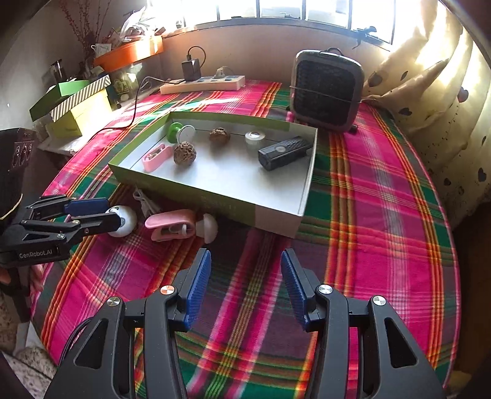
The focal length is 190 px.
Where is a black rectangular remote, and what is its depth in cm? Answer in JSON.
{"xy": [280, 154], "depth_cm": 20.5}
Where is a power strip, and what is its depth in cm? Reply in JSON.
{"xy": [205, 83], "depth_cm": 42.3}
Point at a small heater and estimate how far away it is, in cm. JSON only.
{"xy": [326, 86], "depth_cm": 22.5}
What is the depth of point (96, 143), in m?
0.321
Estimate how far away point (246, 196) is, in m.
0.198
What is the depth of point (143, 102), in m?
0.450
